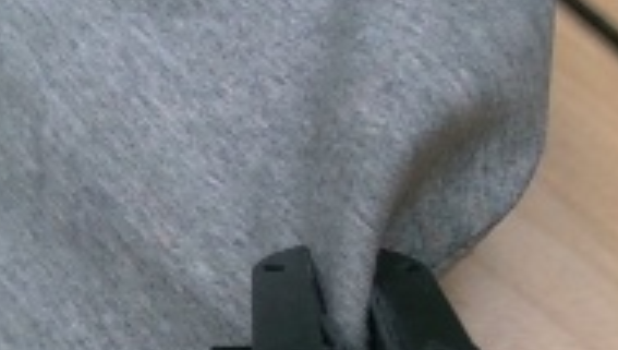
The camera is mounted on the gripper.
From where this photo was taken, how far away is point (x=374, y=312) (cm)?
8.9 centimetres
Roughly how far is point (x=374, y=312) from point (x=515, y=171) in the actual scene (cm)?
5.0 centimetres
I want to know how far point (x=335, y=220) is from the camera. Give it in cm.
10.0 centimetres
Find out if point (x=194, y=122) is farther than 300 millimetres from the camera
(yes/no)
No
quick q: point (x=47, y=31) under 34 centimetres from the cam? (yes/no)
Yes
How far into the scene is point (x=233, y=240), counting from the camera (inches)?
4.9 inches
